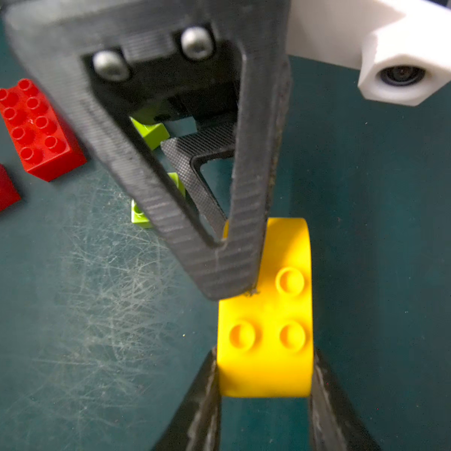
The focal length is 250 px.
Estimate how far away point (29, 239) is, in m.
0.187
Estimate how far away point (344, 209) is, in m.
0.207
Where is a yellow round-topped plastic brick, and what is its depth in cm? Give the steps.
Location: (264, 318)
Edge pixels: (218, 308), (311, 307)
Apparent span = √((311 - 218)² + (308 - 307)²) = 93 px
Actual span ≈ 3.1 cm
Distance from the camera = focal length · actual span / apparent span = 250 · 3.1 / 93 = 8.3 cm
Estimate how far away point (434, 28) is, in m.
0.077
